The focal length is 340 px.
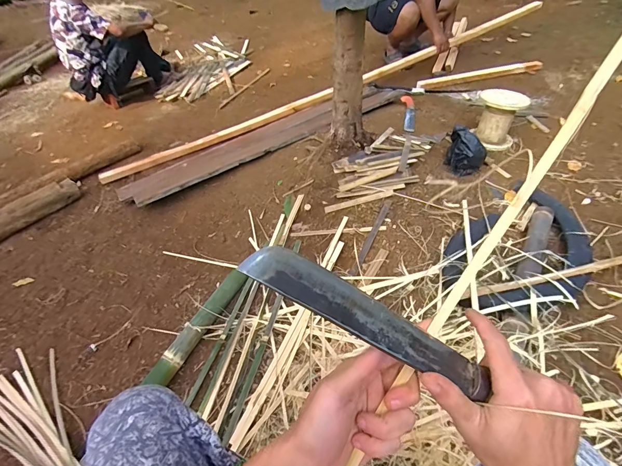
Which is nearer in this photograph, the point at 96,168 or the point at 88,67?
the point at 96,168

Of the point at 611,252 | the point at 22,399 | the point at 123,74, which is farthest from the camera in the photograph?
the point at 123,74

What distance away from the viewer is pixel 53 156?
2.031 meters

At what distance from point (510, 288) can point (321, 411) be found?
84.7 centimetres

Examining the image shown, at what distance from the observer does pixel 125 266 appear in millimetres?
1236

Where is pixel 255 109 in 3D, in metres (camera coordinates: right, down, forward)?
(-0.353, -0.780, 2.132)

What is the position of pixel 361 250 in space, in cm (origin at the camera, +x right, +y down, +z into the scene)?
(16.3, 5.7, 110.0)

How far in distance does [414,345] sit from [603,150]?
1744 mm

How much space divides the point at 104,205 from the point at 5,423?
972mm

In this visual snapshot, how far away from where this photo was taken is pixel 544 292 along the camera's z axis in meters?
0.882

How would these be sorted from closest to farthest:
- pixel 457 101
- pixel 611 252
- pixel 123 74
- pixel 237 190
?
pixel 611 252 < pixel 237 190 < pixel 457 101 < pixel 123 74

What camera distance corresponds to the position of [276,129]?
1739mm

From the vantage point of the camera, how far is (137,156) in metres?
1.787

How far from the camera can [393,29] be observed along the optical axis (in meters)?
2.225

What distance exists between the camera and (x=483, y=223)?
1.135 m

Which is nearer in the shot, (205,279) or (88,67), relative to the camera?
(205,279)

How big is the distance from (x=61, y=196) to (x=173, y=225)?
64.6cm

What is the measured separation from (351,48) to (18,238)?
5.109ft

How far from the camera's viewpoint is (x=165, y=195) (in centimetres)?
140.2

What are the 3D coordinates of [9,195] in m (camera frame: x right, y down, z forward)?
(-1.398, -0.172, 1.561)

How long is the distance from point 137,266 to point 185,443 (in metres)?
0.954

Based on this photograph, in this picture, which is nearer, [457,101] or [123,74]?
[457,101]

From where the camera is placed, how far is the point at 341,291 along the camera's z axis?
26.9 centimetres
